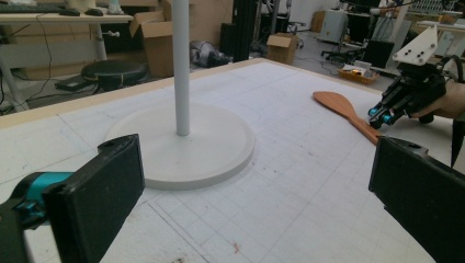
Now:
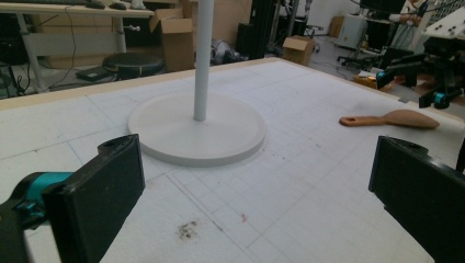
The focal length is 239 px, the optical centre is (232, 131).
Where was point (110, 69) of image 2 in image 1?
[89, 79]
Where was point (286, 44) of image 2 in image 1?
[270, 42]
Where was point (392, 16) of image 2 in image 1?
[371, 10]
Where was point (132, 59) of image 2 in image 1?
[112, 67]
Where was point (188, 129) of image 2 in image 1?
[170, 147]
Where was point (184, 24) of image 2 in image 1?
[166, 27]
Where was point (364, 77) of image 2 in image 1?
[348, 70]
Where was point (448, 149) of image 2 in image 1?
[440, 146]
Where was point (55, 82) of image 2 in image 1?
[32, 95]
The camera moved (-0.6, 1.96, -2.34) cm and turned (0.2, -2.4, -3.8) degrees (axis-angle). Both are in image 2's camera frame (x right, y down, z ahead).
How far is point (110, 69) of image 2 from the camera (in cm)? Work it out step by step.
Same point in image 1: (89, 79)
Lens distortion: small
Without the rotation = (89, 79) rotated by (-0.2, 2.4, 3.8) degrees = (106, 72)
Shift in x = 106 − 110 = -4 px, too small to triangulate
Depth ≈ 121.0 cm
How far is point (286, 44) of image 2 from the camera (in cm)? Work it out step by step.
Same point in image 1: (270, 42)
Lens distortion: small
Without the rotation = (270, 42) rotated by (-0.2, 2.4, 3.8) degrees = (286, 45)
Shift in y = 45 − 44 = 1 px, too small to triangulate
Depth ≈ 303.8 cm
